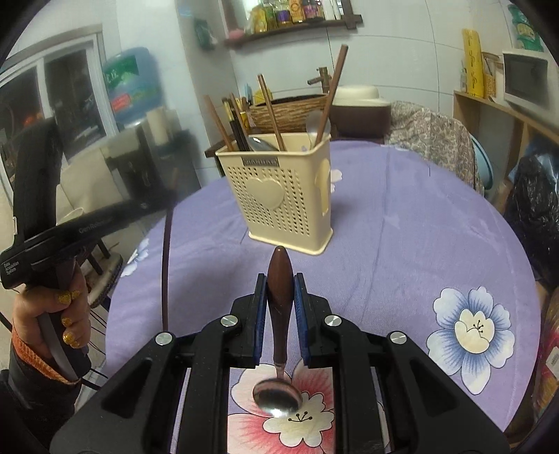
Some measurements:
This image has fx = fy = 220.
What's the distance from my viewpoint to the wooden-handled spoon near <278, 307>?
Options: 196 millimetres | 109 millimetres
109 millimetres

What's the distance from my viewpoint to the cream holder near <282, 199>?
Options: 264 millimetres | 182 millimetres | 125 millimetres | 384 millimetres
264 millimetres

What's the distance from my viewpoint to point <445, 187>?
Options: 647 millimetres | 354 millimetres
354 millimetres

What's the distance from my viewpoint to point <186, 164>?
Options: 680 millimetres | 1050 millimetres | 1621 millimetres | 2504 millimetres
1050 millimetres

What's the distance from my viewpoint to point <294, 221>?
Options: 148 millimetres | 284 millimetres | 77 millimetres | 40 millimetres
284 millimetres

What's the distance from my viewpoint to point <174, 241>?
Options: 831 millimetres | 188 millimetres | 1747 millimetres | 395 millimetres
395 millimetres

